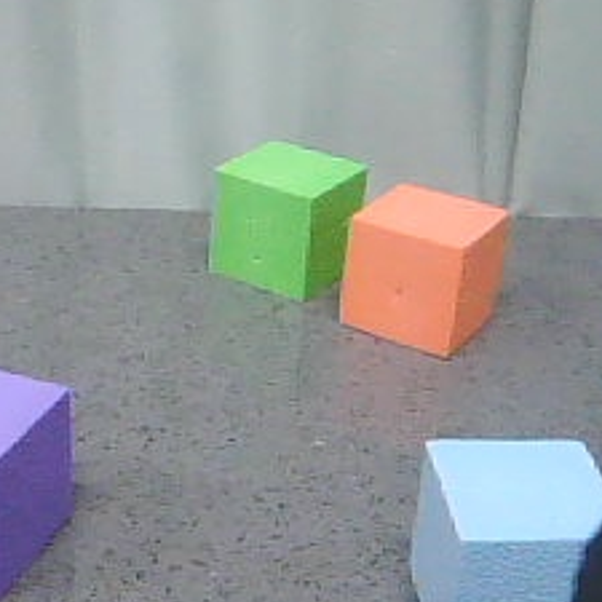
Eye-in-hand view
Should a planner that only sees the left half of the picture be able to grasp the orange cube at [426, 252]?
No.
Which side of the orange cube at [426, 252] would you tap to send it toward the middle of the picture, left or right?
Right.
